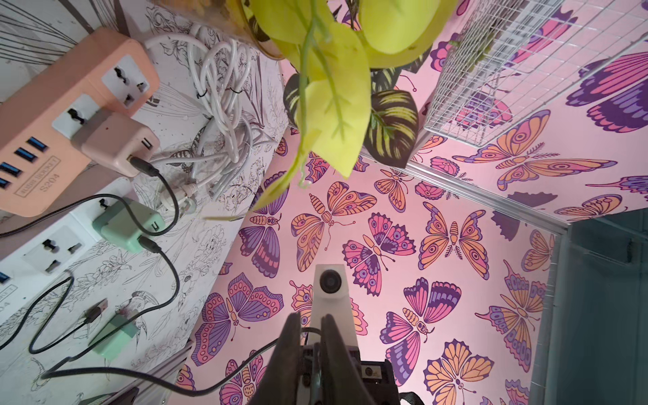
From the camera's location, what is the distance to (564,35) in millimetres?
332

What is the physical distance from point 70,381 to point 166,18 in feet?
1.498

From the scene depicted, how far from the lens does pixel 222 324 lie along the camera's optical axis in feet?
2.229

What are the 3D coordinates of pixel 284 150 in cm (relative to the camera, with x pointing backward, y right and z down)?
(-80.6, -10.2, -16.1)

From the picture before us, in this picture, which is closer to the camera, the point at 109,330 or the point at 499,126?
the point at 109,330

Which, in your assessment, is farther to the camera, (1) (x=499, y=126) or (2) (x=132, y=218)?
(1) (x=499, y=126)

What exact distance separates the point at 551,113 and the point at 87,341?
0.849 metres

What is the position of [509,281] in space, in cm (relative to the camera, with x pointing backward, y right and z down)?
(-69.0, 59.7, 23.6)

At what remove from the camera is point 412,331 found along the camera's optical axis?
66.4cm

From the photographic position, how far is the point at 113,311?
336mm

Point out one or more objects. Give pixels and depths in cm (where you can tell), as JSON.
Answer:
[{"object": "peach adapter", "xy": [116, 144], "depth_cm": 18.4}, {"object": "black cable", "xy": [168, 188]}, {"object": "green adapter", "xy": [126, 225], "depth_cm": 22.9}]

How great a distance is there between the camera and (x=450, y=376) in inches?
25.04

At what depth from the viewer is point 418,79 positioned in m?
0.489

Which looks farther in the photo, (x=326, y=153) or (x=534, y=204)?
(x=534, y=204)

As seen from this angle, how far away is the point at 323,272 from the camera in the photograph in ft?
0.774

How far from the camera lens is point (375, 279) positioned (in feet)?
2.292

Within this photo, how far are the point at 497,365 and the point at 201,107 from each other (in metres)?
0.946

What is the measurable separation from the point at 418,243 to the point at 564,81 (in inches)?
18.62
